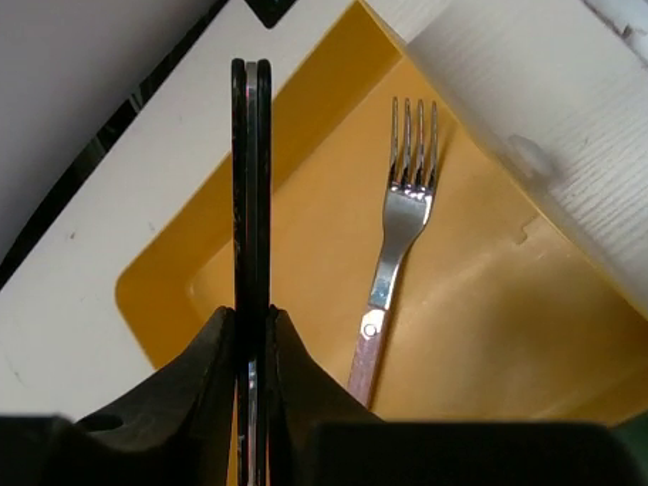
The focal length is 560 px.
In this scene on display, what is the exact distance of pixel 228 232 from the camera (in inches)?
12.52

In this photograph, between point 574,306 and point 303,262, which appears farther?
point 303,262

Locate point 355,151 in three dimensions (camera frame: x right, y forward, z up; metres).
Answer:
(0.016, 0.291, 0.047)

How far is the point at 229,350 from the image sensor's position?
0.372 feet

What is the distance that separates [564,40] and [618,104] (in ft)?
0.120

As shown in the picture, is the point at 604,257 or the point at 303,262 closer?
the point at 604,257

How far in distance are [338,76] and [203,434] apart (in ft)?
0.730

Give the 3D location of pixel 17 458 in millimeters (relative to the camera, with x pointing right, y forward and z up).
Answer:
(-18, 31, -13)

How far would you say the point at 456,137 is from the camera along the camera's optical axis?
26.8 cm

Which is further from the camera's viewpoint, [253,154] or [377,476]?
[253,154]

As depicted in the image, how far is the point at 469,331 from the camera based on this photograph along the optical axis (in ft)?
0.864

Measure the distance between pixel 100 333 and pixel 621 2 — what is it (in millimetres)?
360

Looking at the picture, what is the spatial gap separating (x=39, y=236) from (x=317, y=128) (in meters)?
0.260

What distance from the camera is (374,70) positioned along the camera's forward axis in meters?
0.278

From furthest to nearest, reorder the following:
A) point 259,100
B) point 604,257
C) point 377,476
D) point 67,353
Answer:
point 67,353 → point 604,257 → point 259,100 → point 377,476

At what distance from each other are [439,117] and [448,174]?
2.7 centimetres

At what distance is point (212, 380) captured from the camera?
0.094m

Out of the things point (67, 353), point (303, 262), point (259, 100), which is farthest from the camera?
point (67, 353)

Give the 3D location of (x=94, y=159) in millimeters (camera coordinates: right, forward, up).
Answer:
(-165, 390, 60)

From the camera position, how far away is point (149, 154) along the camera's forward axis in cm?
36.4

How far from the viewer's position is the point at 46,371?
41.4 cm

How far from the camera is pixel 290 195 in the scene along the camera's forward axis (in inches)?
12.17

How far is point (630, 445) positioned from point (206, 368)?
0.668 ft
